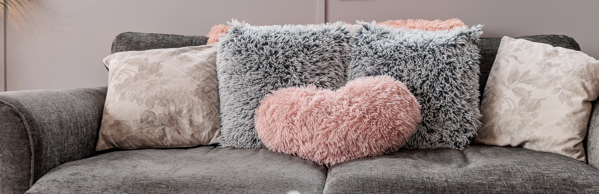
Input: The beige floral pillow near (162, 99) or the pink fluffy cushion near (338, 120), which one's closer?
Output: pink fluffy cushion
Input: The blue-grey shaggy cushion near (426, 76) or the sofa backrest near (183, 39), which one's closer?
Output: blue-grey shaggy cushion
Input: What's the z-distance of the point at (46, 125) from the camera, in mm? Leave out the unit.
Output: 905
